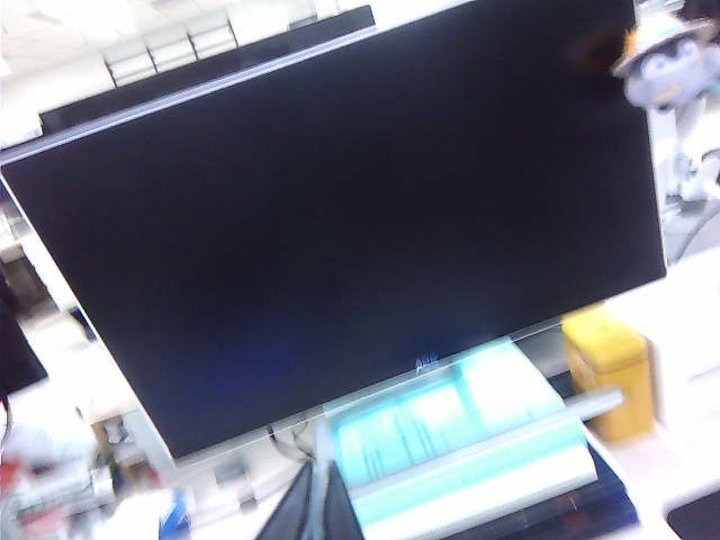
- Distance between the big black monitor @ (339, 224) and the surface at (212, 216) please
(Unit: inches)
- 4.2 inches.
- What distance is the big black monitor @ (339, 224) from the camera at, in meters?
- 0.446 meters.
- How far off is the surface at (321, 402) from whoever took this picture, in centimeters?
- 51.6 centimeters.
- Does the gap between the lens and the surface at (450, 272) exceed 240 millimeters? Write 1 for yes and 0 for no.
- 1
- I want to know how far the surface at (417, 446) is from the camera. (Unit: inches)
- 20.9 inches.
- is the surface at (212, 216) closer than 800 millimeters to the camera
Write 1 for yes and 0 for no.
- 1
